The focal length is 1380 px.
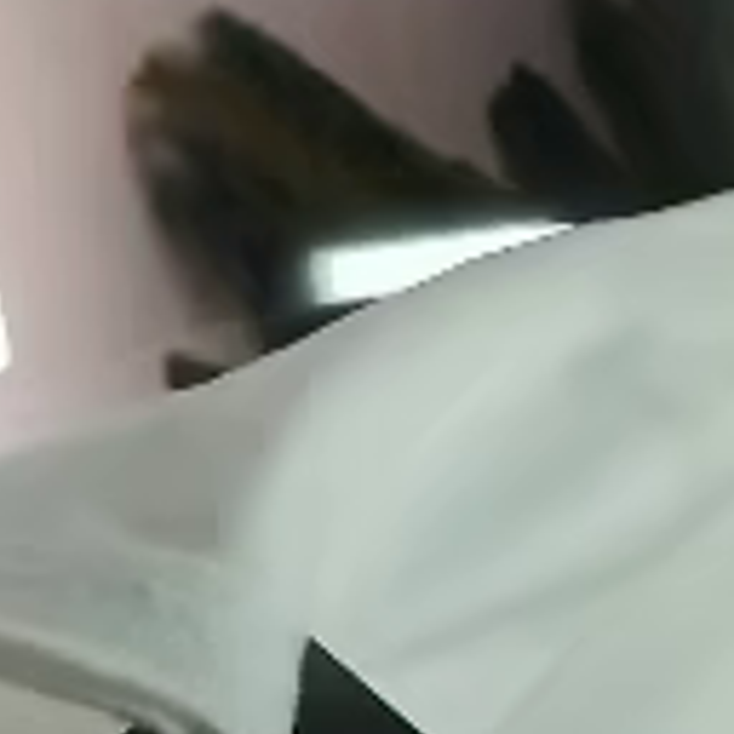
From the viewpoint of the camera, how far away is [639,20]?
503mm

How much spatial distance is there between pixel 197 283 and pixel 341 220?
57 millimetres

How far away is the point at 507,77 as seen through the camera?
17.30 inches

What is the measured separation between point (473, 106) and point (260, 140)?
0.09 metres

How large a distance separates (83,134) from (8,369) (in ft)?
0.20

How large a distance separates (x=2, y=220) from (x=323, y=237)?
0.323 feet

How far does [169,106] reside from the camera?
13.09 inches

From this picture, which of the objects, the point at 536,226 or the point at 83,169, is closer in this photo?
the point at 83,169

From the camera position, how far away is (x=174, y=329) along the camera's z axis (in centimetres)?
32.2

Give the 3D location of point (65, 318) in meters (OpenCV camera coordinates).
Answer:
(-0.066, -0.011, 0.299)

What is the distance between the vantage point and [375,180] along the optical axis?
384 millimetres

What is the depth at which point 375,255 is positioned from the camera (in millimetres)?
379

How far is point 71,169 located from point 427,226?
0.12 m

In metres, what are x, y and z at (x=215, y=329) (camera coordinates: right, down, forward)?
(-0.036, -0.009, 0.331)

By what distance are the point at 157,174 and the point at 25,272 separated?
0.05m

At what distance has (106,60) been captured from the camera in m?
0.32

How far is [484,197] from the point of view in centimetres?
42.0

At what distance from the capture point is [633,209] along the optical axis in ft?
1.59

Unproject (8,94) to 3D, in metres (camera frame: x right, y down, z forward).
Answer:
(-0.077, -0.059, 0.298)

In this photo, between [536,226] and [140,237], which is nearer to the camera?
[140,237]
